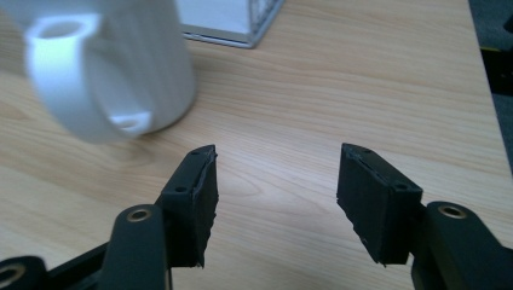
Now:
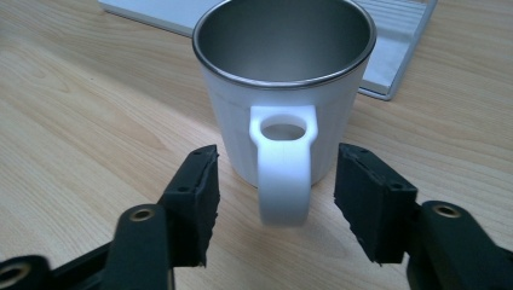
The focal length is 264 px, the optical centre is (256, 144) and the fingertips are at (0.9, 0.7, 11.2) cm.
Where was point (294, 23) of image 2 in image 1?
out of view
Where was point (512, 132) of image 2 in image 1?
[351, 60]
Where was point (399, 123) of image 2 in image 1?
[260, 65]
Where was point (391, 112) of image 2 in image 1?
[254, 58]
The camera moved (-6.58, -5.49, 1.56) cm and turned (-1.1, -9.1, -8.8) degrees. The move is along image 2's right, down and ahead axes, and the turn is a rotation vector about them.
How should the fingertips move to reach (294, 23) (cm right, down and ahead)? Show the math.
Same point in image 1: out of view, so can't triangulate
Depth by eye ≈ 14.2 cm
Right of the camera = (x − centre x) × depth ÷ focal length = (294 − 256) × 14.2 ÷ 264 = 2.0 cm
Down from the camera = (y − centre y) × depth ÷ focal length = (23 − 144) × 14.2 ÷ 264 = -6.5 cm
From the fingertips = (right, down, depth) − fingertips = (2.0, -6.5, 14.2) − (0.9, 0.7, 11.2) = (1.1, -7.2, 3.0) cm
Between the fingers? no
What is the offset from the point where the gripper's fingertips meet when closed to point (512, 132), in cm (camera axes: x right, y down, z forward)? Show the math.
Same point in image 1: (351, 60)
Lens distortion: small
Corrected for the turn = (351, 60) rotated by (1.1, 9.1, 8.8) degrees = (416, 68)
Parallax in x = 416 − 512 = -96 px
Pixels from centre = 416 − 256 = 160 px
Depth = (focal length × move right − pixels from centre × move ahead) ÷ parallax = (264 × (-6.58) − 160 × 1.56) ÷ (-96) = (-1737.12 − 249.6) ÷ (-96) = -1986.72 ÷ (-96) = 20.7 cm
Right of the camera ≈ 20.3 cm
Down from the camera ≈ -1.0 cm
From the fingertips = (right, down, depth) − fingertips = (20.3, -1.0, 20.7) − (0.9, 0.7, 11.2) = (19.4, -1.7, 9.5) cm
Between the fingers? no
